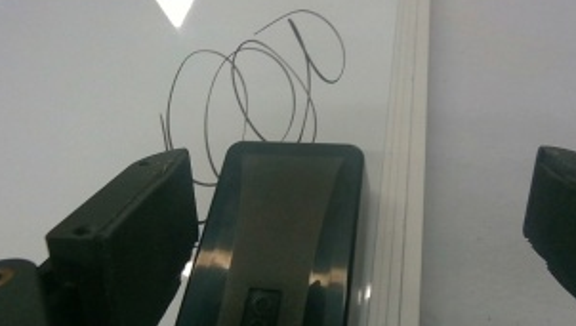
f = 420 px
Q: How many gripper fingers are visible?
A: Two gripper fingers are visible.
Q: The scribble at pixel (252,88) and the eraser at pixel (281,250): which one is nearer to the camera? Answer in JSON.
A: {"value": "eraser"}
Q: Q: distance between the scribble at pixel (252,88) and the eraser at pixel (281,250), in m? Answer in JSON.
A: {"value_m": 0.109}
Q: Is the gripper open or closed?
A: The gripper is open.
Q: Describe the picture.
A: A dark, rounded rectangular object sits between two black gripper fingers, over a white surface with a thin, dark looping line on it.
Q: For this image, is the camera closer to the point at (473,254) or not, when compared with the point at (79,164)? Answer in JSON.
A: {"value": true}
